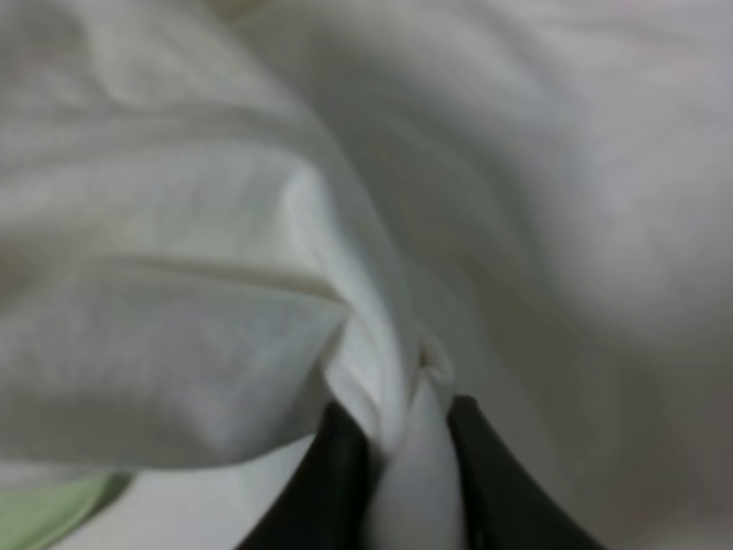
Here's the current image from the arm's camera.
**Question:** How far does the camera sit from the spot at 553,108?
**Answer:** 25.7 centimeters

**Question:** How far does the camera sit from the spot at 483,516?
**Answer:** 8.7 centimeters

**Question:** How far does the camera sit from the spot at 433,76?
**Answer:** 26.2 centimeters

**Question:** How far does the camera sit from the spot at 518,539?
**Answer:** 8.1 centimeters

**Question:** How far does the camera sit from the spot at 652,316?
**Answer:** 25.3 centimeters

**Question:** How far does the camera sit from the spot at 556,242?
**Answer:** 25.8 centimeters

